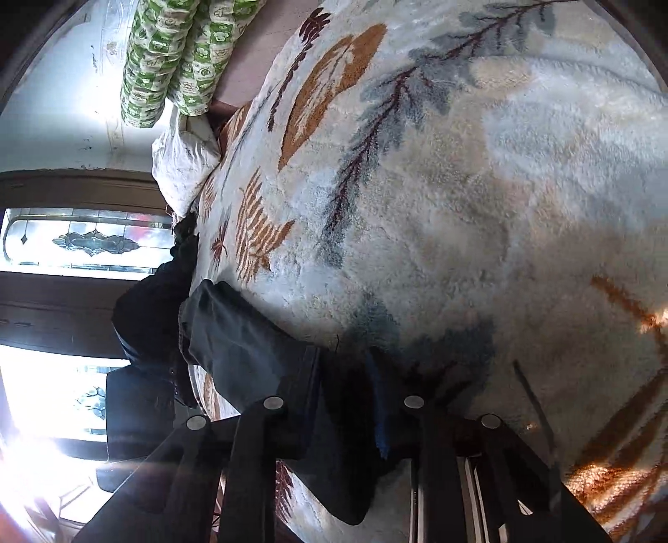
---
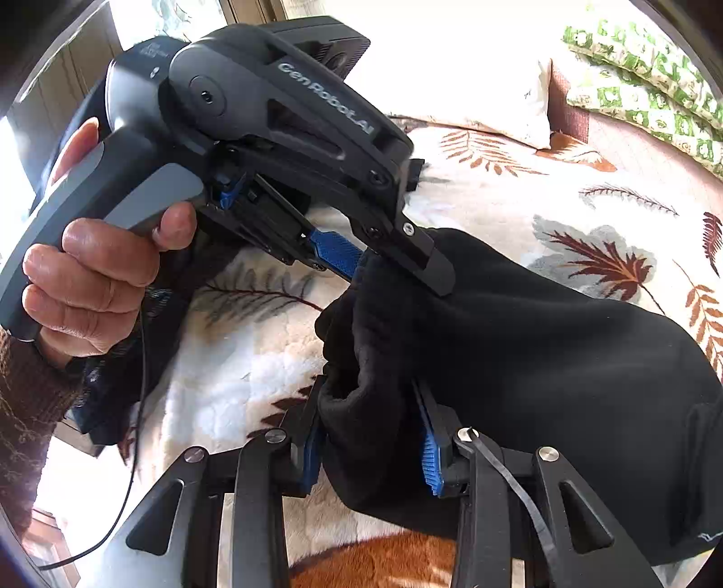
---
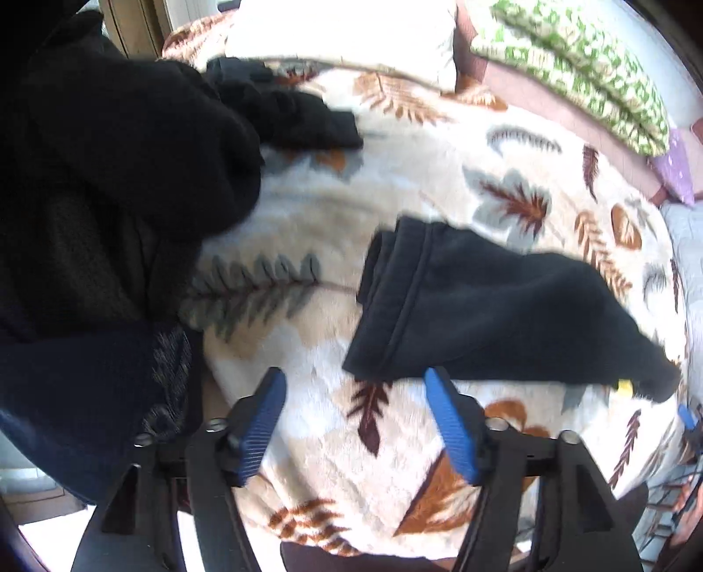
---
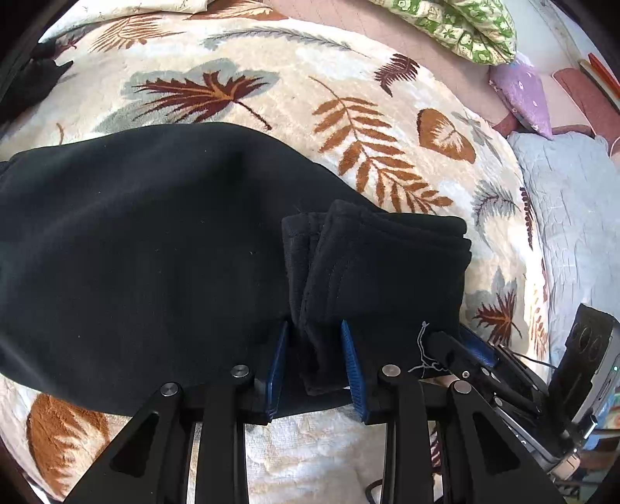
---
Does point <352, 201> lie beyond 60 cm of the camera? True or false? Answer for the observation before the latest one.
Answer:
False
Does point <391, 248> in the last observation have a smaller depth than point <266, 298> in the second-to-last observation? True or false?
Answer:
True
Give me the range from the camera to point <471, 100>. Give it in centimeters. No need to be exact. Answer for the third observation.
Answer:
36 cm
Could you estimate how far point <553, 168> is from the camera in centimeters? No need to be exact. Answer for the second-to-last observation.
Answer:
34 cm
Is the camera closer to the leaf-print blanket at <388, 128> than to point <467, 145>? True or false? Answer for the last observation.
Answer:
True
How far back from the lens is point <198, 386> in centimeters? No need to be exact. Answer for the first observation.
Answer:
48 cm
